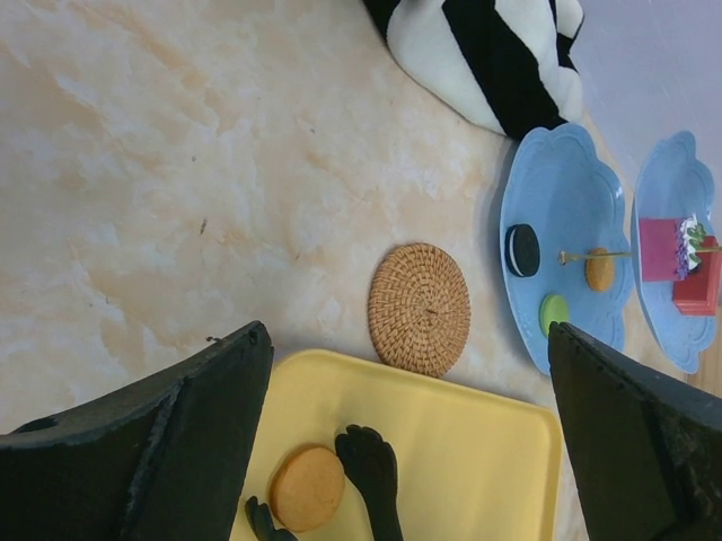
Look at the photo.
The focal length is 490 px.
**If the camera had to dodge the black sandwich cookie, which way should it dodge, left or right?
A) right
B) left**
B) left

**After mirroring the image left-to-right, is the black sandwich cookie on the right or left side?
A) left
B) right**
A) left

